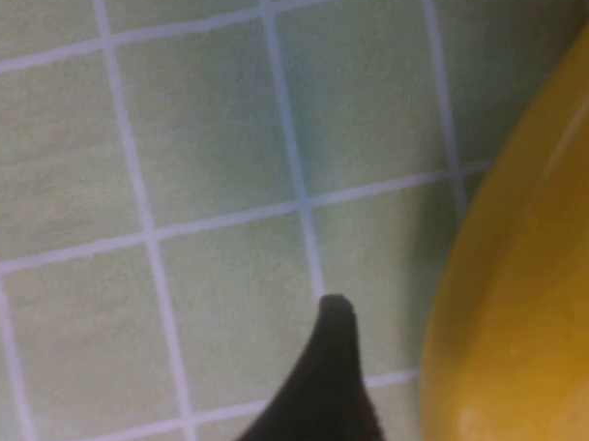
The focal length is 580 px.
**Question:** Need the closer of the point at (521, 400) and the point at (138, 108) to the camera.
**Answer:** the point at (521, 400)

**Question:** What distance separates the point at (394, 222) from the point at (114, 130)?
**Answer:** approximately 0.080 metres

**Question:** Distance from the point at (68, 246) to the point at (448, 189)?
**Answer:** approximately 0.106 metres

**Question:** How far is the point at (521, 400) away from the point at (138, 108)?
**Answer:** approximately 0.121 metres

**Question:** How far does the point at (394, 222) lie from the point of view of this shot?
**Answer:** approximately 0.163 metres

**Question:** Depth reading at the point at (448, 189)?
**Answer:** approximately 0.162 metres

